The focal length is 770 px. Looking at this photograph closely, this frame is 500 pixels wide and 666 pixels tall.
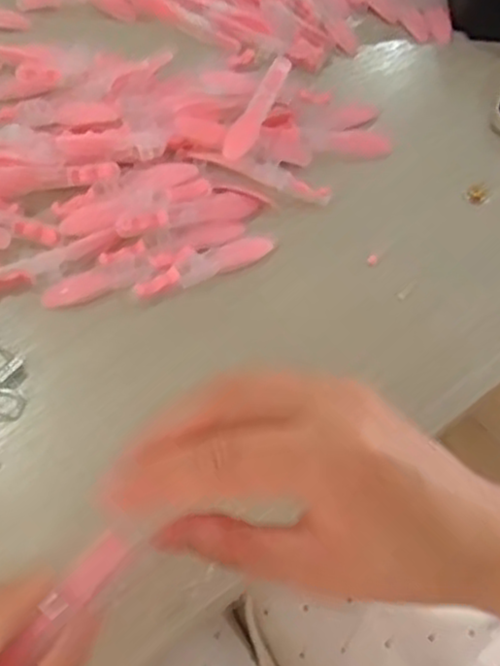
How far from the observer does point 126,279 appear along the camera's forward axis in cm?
37.6

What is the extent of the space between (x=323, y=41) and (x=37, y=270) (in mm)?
239

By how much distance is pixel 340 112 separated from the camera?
0.441 m

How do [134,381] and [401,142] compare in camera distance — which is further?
[401,142]

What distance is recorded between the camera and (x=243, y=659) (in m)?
0.363

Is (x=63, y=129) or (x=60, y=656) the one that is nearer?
(x=60, y=656)

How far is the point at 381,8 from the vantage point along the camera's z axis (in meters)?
0.508

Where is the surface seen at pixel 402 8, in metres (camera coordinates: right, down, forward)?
(0.101, -0.215, 0.507)

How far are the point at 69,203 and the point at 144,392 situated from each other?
0.369ft

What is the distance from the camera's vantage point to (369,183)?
1.401 feet

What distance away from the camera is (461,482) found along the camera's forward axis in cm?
25.6

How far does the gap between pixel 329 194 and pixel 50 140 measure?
150 millimetres

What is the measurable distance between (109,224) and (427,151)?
0.618 ft

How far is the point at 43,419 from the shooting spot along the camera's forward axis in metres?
0.344

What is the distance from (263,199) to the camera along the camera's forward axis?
409 mm

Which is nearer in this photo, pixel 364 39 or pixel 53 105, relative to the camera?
pixel 53 105

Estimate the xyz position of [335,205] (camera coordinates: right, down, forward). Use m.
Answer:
(0.046, -0.069, 0.416)

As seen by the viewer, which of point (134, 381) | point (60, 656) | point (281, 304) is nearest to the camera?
point (60, 656)

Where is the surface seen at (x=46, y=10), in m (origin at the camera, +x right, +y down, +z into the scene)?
(-0.130, -0.206, 0.483)

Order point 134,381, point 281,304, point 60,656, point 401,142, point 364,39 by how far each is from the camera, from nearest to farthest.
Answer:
point 60,656 < point 134,381 < point 281,304 < point 401,142 < point 364,39

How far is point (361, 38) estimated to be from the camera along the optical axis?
496mm

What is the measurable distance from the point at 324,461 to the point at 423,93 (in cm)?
31.2

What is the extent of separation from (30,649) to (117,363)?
0.154 metres
